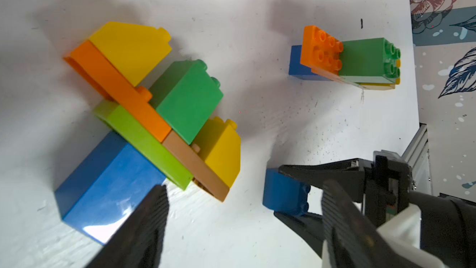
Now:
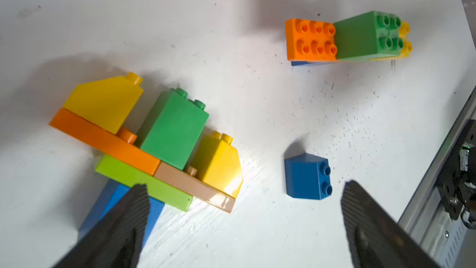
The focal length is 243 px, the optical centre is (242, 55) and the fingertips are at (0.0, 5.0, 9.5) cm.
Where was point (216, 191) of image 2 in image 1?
[214, 176]
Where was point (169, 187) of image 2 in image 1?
[174, 160]
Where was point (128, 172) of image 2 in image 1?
[139, 132]
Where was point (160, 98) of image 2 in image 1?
[174, 67]
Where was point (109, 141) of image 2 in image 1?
[127, 93]
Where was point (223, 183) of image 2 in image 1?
[221, 169]
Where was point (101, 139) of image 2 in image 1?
[120, 88]
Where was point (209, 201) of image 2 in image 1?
[205, 184]
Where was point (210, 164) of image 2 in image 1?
[214, 146]
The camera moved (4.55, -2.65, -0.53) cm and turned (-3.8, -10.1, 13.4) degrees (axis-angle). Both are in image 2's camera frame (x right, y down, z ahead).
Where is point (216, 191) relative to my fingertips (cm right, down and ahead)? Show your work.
In image 1: (214, 176)
Lens distortion: small
Corrected for the turn = (214, 176) rotated by (3.8, 10.1, -13.4) degrees = (283, 155)
Disparity in x = 283 - 216 = 67 px
Pixels from centre = 283 - 242 = 41 px
Depth = (focal length * move right - pixels from centre * move ahead) / disparity = (243 * 4.55 - 41 * (-0.53)) / 67 = (1105.65 - (-21.73)) / 67 = 1127.38 / 67 = 16.8 cm
Right of the camera ~ -1.8 cm
Down from the camera ~ 8.8 cm
Offset = (right, down, depth) - fingertips = (-1.8, 8.8, 16.8) - (0.0, 5.0, 9.5) = (-1.8, 3.8, 7.3) cm
Between the fingers? no
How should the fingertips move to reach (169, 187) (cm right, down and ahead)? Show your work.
In image 1: (174, 160)
Lens distortion: small
Corrected for the turn = (174, 160) rotated by (3.8, 10.1, -13.4) degrees = (242, 147)
Disparity in x = 242 - 169 = 73 px
Pixels from centre = 242 - 242 = 0 px
Depth = (focal length * move right - pixels from centre * move ahead) / disparity = (243 * 4.55 - 0 * (-0.53)) / 73 = (1105.65 - 0) / 73 = 1105.65 / 73 = 15.1 cm
Right of the camera ~ -4.6 cm
Down from the camera ~ 7.7 cm
Offset = (right, down, depth) - fingertips = (-4.6, 7.7, 15.1) - (0.0, 5.0, 9.5) = (-4.6, 2.7, 5.6) cm
Between the fingers? no
